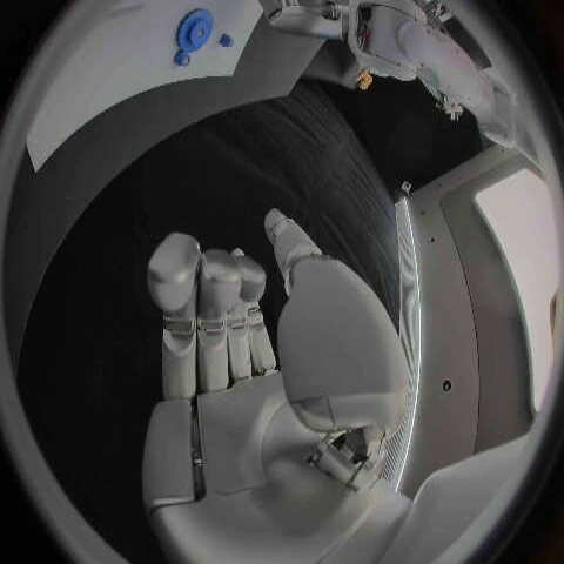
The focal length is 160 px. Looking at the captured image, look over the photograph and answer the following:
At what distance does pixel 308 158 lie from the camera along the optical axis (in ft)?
3.354

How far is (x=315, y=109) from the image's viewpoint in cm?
133.4

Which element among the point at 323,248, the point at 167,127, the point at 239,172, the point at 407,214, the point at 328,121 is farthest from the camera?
the point at 407,214

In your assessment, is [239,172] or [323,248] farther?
[323,248]

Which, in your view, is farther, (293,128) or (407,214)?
(407,214)

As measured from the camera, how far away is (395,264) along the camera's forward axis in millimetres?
1693

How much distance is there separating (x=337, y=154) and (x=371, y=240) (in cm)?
76.5

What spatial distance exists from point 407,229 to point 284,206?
2.481 meters

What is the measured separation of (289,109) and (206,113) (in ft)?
3.890

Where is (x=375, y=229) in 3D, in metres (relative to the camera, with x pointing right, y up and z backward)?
(1.039, 0.442, -1.474)

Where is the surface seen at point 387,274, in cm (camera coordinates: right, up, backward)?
(115.8, 6.1, -145.3)

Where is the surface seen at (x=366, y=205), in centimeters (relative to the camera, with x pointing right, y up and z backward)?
(93.3, 64.9, -146.0)

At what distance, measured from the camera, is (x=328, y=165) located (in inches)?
45.94

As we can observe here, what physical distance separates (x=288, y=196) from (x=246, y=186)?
9.95 inches

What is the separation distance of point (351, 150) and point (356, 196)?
734mm

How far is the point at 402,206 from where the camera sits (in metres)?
2.379

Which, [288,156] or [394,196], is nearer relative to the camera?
[288,156]

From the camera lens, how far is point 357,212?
1.295 metres

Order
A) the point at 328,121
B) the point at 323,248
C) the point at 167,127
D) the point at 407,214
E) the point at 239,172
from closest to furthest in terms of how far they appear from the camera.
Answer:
the point at 167,127
the point at 239,172
the point at 323,248
the point at 328,121
the point at 407,214

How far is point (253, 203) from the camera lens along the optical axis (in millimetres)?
686

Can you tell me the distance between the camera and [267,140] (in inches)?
32.42

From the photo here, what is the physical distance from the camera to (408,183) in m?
2.231

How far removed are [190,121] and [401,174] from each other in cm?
348.9
